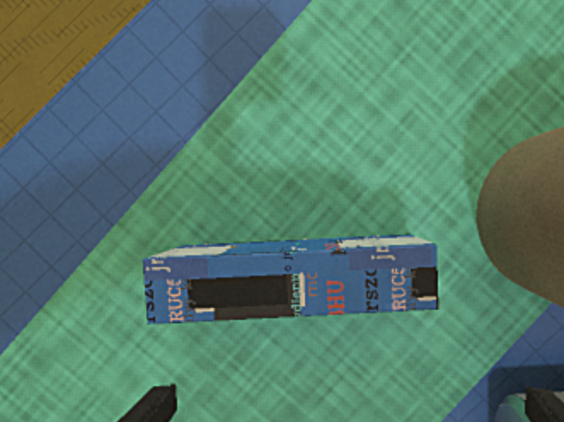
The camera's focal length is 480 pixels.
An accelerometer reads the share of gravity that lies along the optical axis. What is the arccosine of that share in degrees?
5°

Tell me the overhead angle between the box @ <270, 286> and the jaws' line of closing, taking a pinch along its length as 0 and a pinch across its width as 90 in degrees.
2°

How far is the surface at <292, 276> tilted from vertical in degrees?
90°

